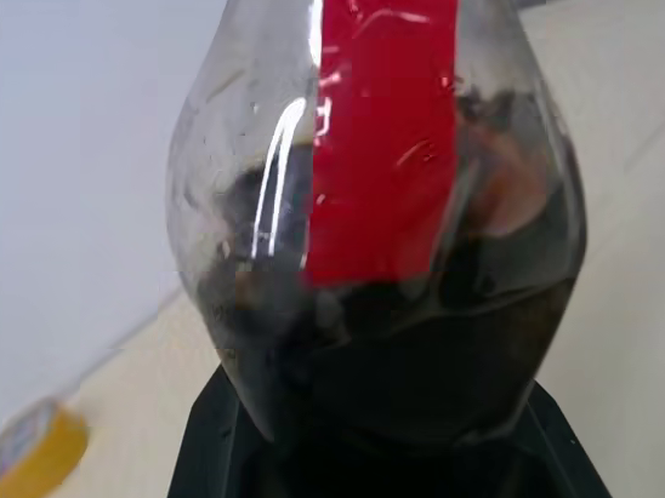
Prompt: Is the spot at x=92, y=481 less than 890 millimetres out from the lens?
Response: yes

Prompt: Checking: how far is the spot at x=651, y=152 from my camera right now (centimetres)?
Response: 35.5 centimetres or so.

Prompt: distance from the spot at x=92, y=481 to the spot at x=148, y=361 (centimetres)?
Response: It's about 12.8 centimetres.

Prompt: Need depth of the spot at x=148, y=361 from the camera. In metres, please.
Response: Roughly 0.471 metres.

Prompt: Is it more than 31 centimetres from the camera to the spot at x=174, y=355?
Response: yes

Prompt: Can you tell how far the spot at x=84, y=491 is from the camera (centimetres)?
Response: Close to 36.0 centimetres.

